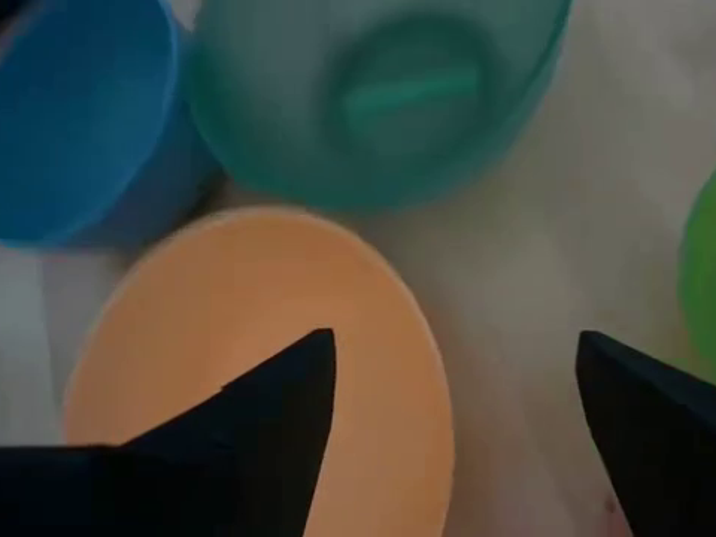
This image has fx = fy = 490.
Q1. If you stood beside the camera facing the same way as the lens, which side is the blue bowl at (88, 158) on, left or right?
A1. left

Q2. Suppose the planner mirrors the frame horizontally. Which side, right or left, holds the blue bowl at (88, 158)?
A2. right

